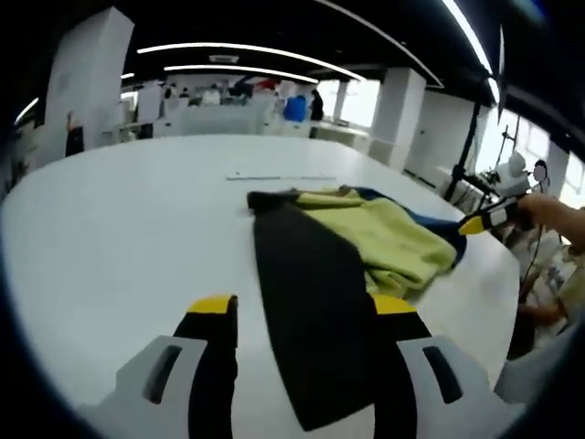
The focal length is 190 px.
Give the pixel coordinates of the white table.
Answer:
(110,238)

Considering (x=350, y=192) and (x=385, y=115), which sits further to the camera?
(x=385, y=115)

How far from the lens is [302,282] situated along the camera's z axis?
185mm

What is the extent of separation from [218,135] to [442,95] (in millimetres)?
5277

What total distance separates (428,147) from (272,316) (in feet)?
17.057

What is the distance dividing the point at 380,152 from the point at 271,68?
460.1 cm

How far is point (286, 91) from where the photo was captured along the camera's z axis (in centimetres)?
556.9

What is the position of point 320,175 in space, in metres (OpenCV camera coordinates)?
(0.054, -0.108, 0.520)

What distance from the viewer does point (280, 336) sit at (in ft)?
0.468

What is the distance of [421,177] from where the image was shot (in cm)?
414.8

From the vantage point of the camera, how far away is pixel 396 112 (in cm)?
349.4

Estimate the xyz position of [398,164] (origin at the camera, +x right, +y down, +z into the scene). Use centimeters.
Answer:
(228.8, -118.1, 400.2)

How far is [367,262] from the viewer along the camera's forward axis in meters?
0.203

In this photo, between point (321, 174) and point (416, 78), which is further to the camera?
point (416, 78)

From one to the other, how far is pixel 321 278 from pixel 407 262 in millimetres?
105

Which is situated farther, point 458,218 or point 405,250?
point 458,218

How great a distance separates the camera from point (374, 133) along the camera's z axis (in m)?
4.161

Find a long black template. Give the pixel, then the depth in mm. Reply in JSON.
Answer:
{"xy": [306, 302], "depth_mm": 168}

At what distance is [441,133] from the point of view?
3454 mm
